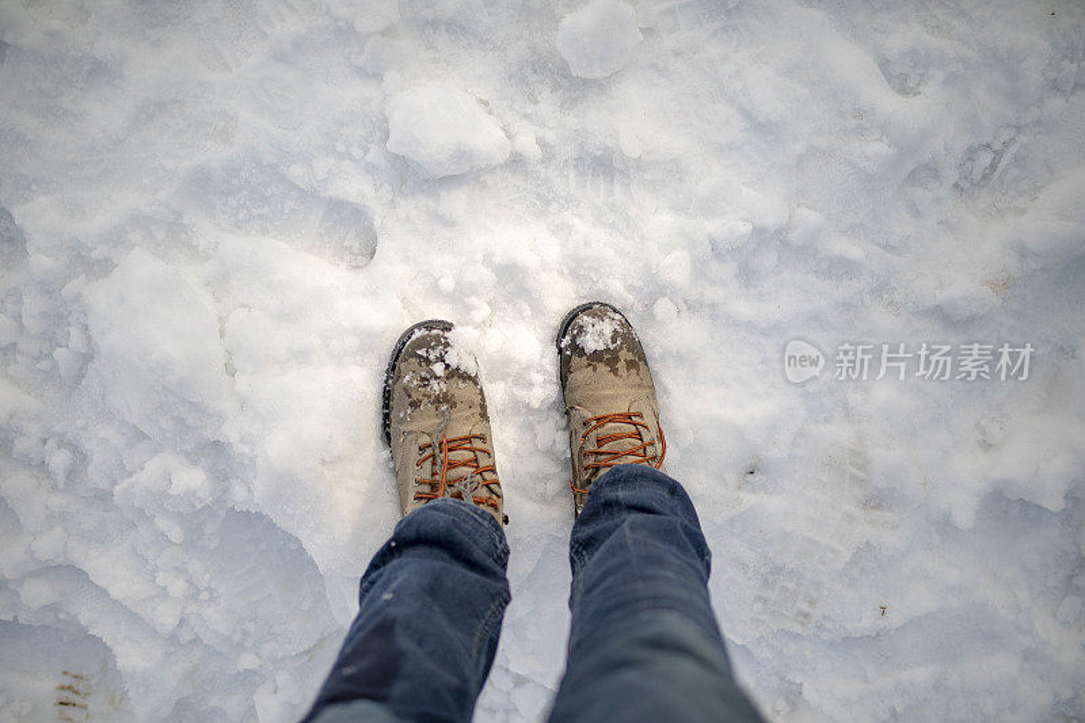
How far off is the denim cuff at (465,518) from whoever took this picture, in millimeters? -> The distance between the lens and the denim cuff at (465,518) is 633 millimeters.
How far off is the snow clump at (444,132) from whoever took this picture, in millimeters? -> The distance between the lens and the snow clump at (444,132) is 727 millimeters.
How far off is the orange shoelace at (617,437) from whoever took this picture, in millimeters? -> The distance between the lens and the orange shoelace at (617,437) is 723 millimeters.
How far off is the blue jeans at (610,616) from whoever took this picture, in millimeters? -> The distance between the lens and the blue jeans at (610,616) is 516 millimeters.
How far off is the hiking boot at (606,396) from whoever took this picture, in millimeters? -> The distance between the lens and the hiking boot at (606,396) is 743 millimeters.
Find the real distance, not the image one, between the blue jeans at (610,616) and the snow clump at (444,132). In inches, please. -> distance from the blue jeans at (610,616) to the snow clump at (444,132) is roughly 20.3 inches
